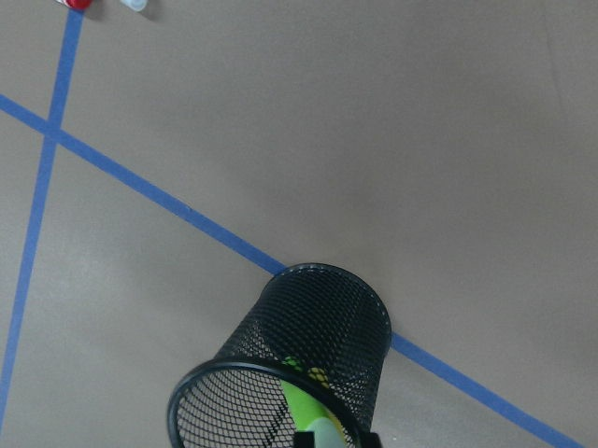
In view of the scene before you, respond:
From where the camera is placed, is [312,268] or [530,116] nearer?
[530,116]

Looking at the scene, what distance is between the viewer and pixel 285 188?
0.24m

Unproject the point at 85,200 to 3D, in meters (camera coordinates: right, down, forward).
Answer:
(-0.140, -0.015, 0.283)

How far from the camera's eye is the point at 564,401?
0.23m

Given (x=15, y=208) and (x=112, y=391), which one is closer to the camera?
(x=15, y=208)

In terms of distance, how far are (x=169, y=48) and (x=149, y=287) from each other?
15.3 cm

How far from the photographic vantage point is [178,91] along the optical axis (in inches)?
9.36

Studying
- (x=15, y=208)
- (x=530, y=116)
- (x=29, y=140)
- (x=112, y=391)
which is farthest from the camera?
(x=112, y=391)

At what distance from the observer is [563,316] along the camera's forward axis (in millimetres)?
215

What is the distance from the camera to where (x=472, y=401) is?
24.5cm

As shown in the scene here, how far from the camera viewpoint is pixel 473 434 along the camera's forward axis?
0.829 ft

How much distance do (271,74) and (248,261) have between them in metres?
0.11

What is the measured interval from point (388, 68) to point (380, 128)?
2.8 cm

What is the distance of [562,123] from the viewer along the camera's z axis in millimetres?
189

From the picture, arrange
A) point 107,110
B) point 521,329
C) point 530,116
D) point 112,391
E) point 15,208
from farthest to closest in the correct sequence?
1. point 112,391
2. point 15,208
3. point 107,110
4. point 521,329
5. point 530,116

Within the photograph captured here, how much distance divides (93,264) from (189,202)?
0.315 ft

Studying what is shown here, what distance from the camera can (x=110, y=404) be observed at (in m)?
0.34

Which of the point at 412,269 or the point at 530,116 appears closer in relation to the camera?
the point at 530,116

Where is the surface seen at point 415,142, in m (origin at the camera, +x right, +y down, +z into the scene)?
(0.056, -0.039, 0.210)

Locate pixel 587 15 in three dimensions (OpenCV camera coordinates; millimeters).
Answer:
(117, -84, 173)

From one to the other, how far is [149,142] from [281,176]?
3.30 inches

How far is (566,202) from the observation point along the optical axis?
0.650ft

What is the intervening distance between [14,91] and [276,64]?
0.18 meters
